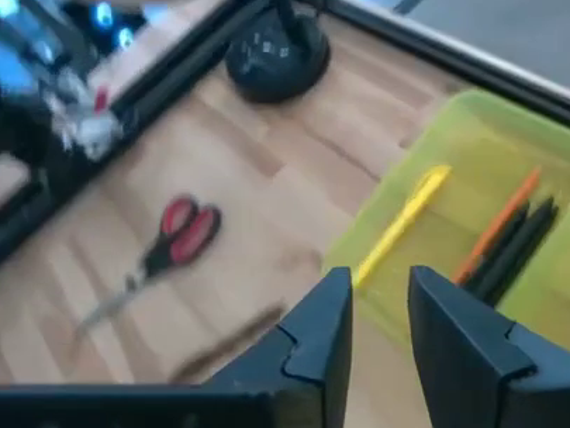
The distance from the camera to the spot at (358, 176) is 44.8 centimeters.
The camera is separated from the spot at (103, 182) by 59.6 centimeters.
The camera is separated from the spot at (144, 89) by 62.7 centimeters.
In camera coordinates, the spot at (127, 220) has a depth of 54.9 centimeters.
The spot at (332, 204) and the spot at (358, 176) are 3.8 centimeters apart.
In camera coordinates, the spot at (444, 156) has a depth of 40.3 centimeters.
